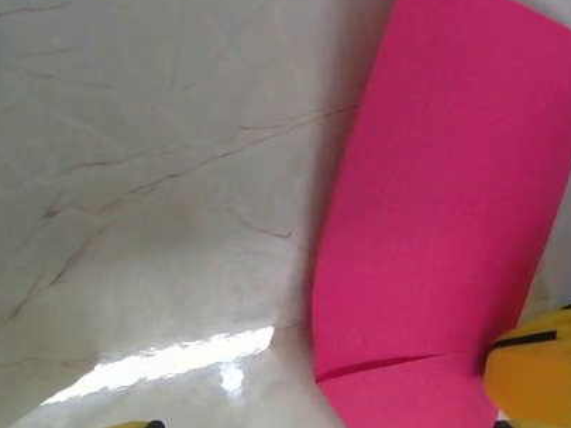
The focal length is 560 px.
How far is the paper seen at column 444, row 224 located from pixel column 291, row 338?
5.5 cm.
Distance from camera: which is greater, pixel column 236, row 154 or pixel column 567, row 344?
Pixel column 567, row 344.
Which sits further from the lens, the paper seen at column 444, row 224 or pixel column 250, row 369?
The paper seen at column 444, row 224.
Please report the distance between the lens and pixel column 439, row 359.
16.3 cm.
I want the one farther from the camera, pixel column 464, row 54 or pixel column 134, row 240.
Pixel column 464, row 54.
Estimate the true distance between pixel column 134, row 240 and pixel column 236, row 154.
2.7 cm.
Estimate the real-world distance between pixel column 567, row 344 and pixel column 439, row 359.
3.8 cm.
